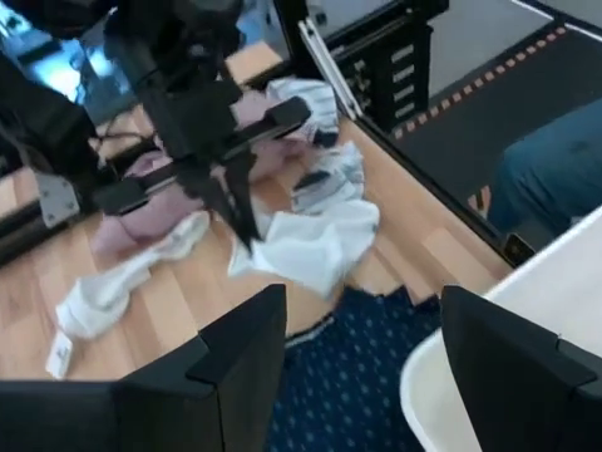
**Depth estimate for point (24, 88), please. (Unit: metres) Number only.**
0.487

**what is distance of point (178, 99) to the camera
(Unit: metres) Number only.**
0.300

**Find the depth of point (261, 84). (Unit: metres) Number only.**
0.651

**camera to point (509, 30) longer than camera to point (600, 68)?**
yep

